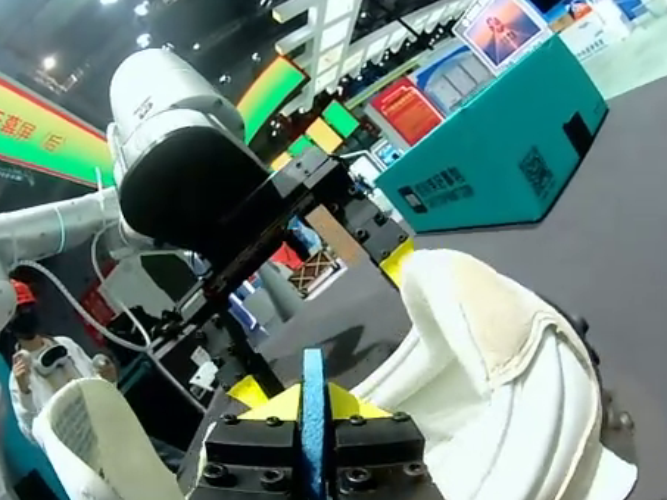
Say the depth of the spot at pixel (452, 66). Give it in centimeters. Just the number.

649.9

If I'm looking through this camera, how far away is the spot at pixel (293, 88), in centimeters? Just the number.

663.9

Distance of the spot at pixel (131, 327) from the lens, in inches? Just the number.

71.6

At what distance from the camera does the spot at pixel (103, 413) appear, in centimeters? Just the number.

8.3

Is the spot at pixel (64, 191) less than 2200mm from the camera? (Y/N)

N.

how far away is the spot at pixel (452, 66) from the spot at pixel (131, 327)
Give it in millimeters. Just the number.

8281

